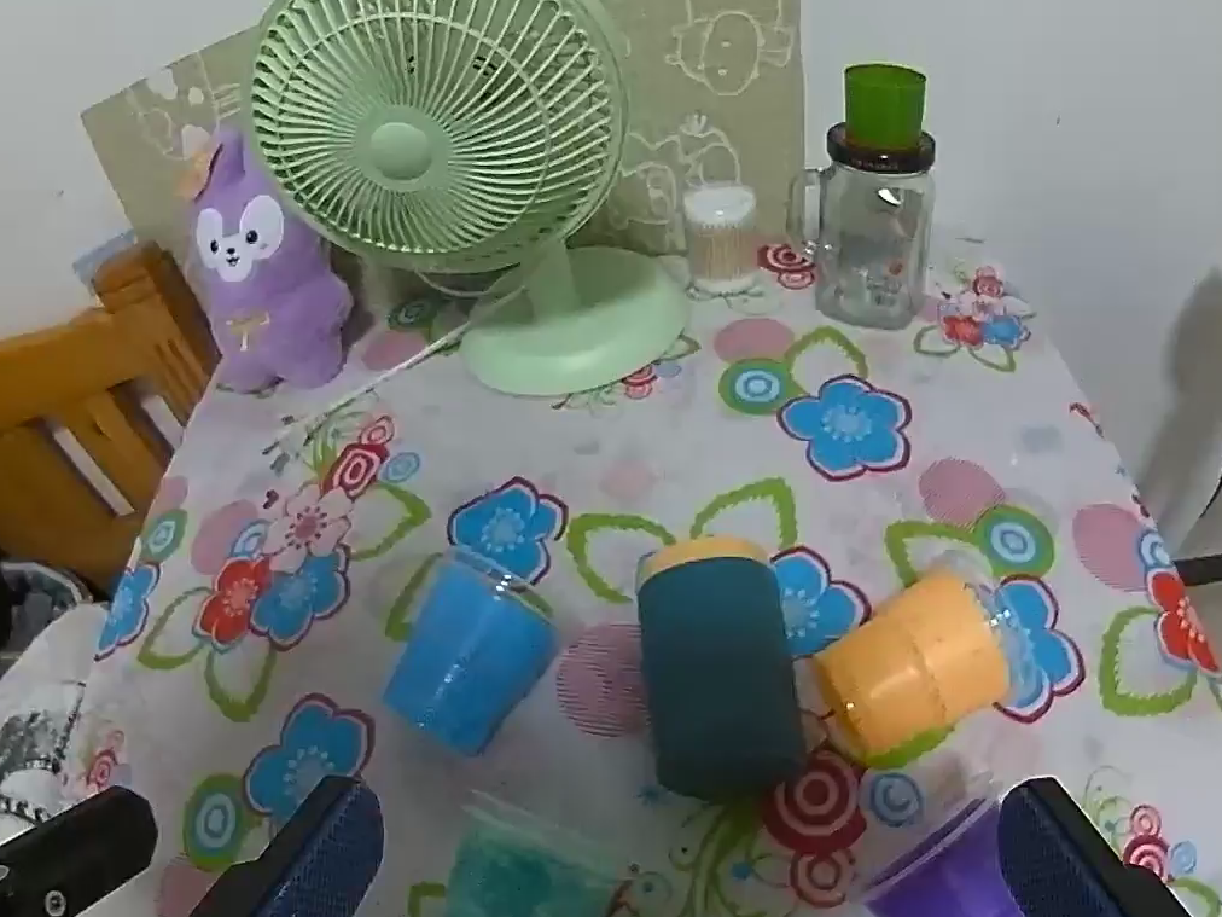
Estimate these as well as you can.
In standard image coordinates, where y grows downward, which of the orange cup at [925, 663] or the cotton-swab jar has the smaller y value?
1: the orange cup
2: the cotton-swab jar
2
Assuming identical actual sizes, which would cover more pixels: the cotton-swab jar or the orange cup at [925, 663]?
1: the cotton-swab jar
2: the orange cup
2
With two side-by-side cameras at this spot, which would have the bigger pixel offset between views: the cotton-swab jar or the purple cup at [946, 904]?
1: the cotton-swab jar
2: the purple cup
2
Between the claim that the green desk fan is further left than the purple cup at [946, 904] and the claim that the purple cup at [946, 904] is further left than the green desk fan, which is correct, the first claim or the second claim?
1: the first claim
2: the second claim
1
In a swap of the purple cup at [946, 904] and the green desk fan, is the green desk fan's trip across the image toward the right or left?
1: right
2: left
1
Once the picture is given a quarter turn to the left, is the cotton-swab jar positioned higher or lower than the orange cup at [925, 663]?
1: higher
2: lower
2
